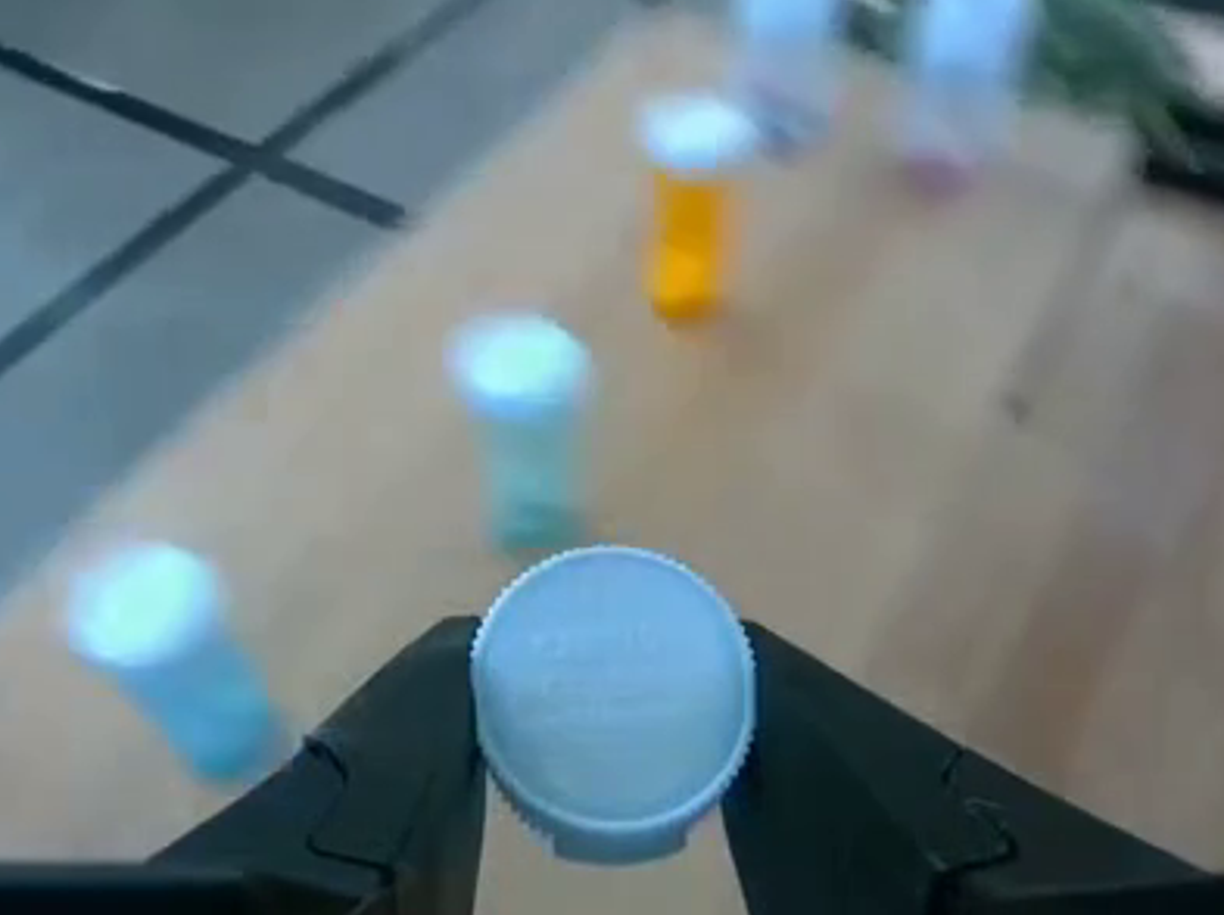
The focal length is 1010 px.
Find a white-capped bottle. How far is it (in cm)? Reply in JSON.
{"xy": [608, 701], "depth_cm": 9.1}
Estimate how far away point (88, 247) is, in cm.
183.4
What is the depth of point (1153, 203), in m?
0.549
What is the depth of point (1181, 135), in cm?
55.7
